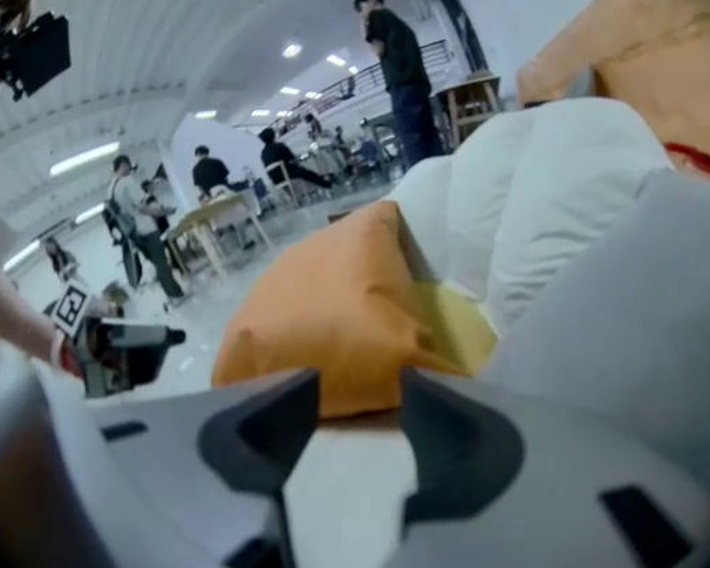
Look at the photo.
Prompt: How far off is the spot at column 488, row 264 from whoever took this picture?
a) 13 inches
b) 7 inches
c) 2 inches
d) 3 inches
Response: a) 13 inches

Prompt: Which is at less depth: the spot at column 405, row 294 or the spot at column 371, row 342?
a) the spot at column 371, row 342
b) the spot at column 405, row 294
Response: a) the spot at column 371, row 342

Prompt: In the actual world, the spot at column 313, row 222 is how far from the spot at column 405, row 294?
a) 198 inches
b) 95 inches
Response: b) 95 inches

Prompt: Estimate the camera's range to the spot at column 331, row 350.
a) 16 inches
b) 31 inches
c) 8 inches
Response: c) 8 inches

